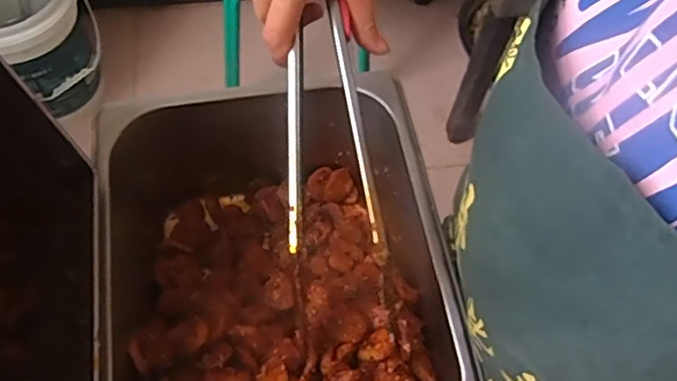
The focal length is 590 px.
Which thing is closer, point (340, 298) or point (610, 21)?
point (610, 21)

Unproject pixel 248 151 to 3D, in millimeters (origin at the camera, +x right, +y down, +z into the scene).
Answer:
(-90, -37, 575)

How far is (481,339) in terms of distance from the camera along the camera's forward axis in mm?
349

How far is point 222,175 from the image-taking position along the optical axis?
0.587 meters

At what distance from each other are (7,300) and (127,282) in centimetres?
10.9

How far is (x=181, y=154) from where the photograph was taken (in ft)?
1.794

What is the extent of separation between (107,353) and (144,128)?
0.201m

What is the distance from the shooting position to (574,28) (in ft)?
0.823

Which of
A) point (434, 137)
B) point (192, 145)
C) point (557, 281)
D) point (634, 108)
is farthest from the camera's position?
point (434, 137)

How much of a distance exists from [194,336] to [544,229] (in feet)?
0.924

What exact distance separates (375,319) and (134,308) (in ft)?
0.725

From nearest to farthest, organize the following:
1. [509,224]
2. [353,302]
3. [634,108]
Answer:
[634,108], [509,224], [353,302]

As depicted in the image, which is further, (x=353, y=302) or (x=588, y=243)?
(x=353, y=302)

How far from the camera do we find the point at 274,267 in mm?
542

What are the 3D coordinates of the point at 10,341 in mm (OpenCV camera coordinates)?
(-290, 133, 492)

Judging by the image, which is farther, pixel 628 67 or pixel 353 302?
pixel 353 302

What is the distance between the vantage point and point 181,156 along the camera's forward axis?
54.9 cm

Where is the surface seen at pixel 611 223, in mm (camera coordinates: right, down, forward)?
(95, 12, 216)

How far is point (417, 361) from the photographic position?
0.442m

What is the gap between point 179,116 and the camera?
1.674ft

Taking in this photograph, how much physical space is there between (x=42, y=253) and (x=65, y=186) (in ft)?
0.214

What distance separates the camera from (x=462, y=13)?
1.585 meters

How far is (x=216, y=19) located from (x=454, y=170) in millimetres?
758
